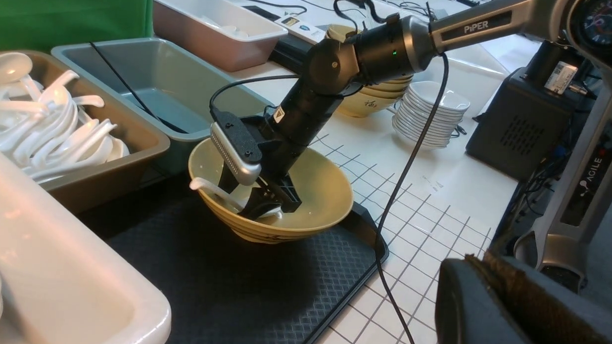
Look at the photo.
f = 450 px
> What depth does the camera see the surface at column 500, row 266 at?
0.108 m.
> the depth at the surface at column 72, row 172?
0.499 m.
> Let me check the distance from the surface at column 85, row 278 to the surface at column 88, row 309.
0.024 m.
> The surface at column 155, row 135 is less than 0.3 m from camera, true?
No.
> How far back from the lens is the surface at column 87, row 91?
0.629 m.
